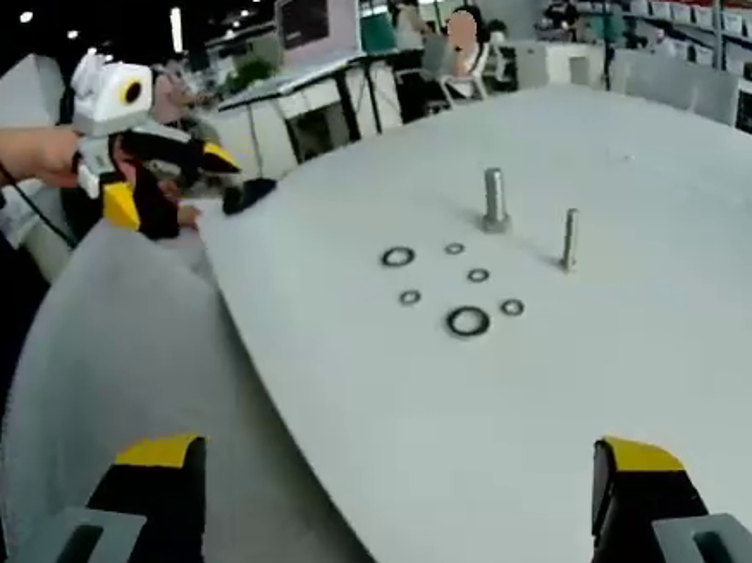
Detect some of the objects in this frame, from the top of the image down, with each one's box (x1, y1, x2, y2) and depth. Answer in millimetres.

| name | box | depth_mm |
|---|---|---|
| silver metal bolt | [482, 169, 511, 232] | 367 |
| silver metal bolt | [561, 208, 580, 272] | 283 |

